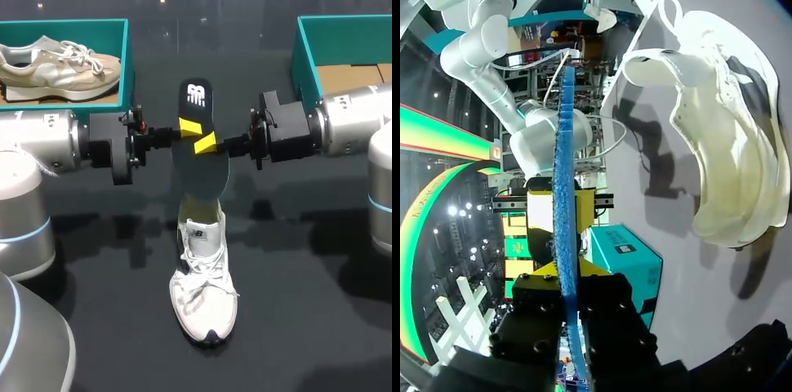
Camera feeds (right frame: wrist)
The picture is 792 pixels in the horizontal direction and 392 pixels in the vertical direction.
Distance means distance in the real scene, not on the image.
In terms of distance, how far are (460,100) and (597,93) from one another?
4584mm

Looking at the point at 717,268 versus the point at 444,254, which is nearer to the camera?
the point at 717,268

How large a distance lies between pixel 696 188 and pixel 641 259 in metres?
0.235

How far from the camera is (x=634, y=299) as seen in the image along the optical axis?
0.397 metres

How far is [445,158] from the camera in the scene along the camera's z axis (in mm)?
3575

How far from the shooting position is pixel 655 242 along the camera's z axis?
1.459 ft

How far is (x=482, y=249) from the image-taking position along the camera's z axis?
5061 millimetres

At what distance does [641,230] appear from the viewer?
539 mm

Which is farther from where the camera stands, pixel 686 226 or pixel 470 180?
pixel 470 180

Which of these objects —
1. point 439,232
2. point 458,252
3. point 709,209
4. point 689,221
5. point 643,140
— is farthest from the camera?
point 458,252

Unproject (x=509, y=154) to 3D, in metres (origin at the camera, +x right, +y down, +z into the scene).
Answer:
(-1.191, -0.575, 2.125)

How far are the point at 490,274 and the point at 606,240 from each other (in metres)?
6.842

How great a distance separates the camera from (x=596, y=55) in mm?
2642

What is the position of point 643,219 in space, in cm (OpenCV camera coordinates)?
(14.8, 7.4, 51.9)

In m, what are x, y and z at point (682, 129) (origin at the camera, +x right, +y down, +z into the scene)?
(0.083, -0.061, 0.141)

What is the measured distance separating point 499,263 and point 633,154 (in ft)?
24.093

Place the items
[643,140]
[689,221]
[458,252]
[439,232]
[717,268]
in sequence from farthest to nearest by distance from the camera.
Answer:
[458,252] → [439,232] → [643,140] → [689,221] → [717,268]

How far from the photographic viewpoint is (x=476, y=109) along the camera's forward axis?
443.1cm

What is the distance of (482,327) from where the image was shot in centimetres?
340.9

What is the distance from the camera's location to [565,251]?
0.206 feet

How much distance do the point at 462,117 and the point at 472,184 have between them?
7.555 feet

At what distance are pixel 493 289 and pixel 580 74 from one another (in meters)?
7.441

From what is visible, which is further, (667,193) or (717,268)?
(667,193)
